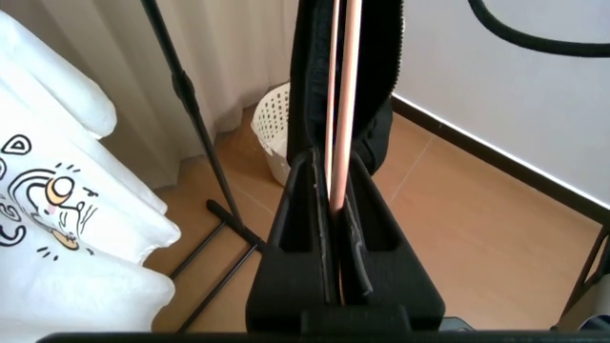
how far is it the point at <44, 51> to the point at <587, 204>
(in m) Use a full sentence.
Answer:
The straight-line distance between the point at <44, 51> and the point at <587, 204> is 1.853 m.
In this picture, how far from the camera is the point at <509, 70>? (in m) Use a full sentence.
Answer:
The camera is separated from the point at <509, 70> by 1.119 m.
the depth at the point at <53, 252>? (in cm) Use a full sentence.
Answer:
Seen from the camera, the point at <53, 252> lies at a depth of 45.0 cm.
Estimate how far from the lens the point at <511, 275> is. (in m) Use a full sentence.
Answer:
From where the picture was taken, the point at <511, 275> is about 1.218 m away.
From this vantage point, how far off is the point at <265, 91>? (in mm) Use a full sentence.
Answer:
The z-distance from the camera to the point at <265, 91> is 1611 mm.
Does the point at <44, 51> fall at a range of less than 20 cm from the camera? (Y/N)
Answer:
N
